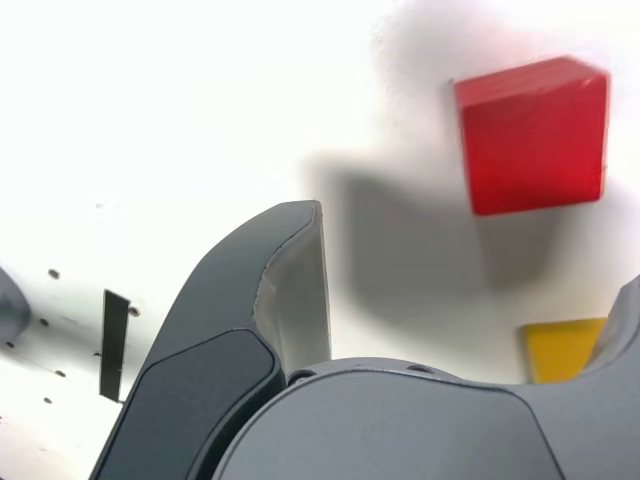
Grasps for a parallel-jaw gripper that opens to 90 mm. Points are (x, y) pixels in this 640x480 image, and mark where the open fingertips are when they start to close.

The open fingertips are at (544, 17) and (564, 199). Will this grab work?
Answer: Yes

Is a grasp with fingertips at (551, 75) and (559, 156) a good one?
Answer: No

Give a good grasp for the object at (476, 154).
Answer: [[429, 145], [614, 107]]

